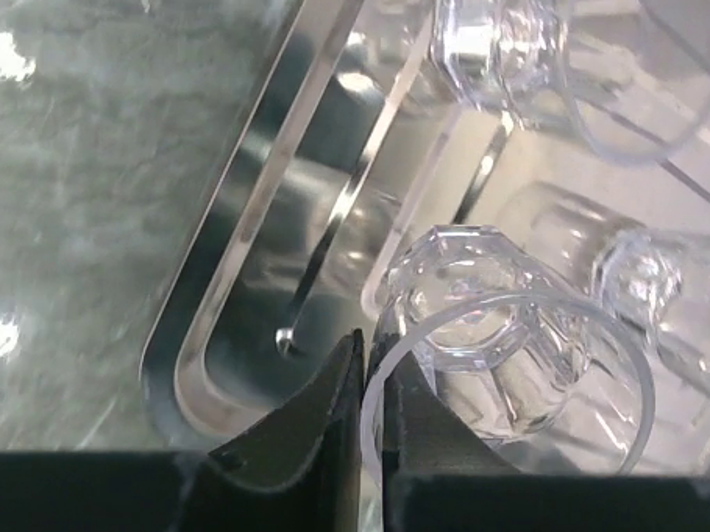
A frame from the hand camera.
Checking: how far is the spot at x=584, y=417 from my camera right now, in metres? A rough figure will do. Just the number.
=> 0.26
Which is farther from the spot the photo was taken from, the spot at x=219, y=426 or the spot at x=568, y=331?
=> spot at x=568, y=331
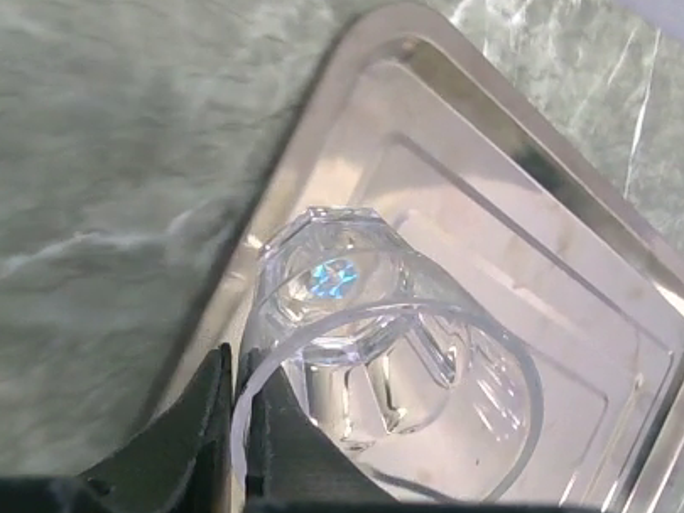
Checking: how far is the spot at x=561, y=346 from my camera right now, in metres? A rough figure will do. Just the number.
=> 0.35
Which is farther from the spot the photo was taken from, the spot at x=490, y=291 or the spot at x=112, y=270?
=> spot at x=490, y=291
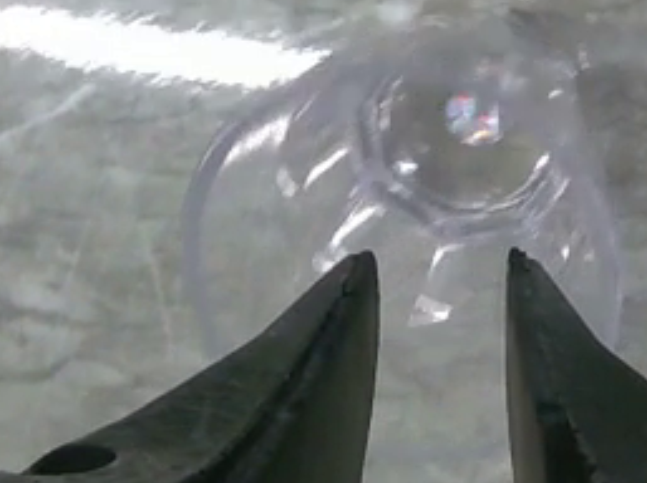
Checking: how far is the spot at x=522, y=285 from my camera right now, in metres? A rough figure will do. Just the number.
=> 0.13
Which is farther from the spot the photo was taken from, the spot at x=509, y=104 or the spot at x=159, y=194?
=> spot at x=159, y=194
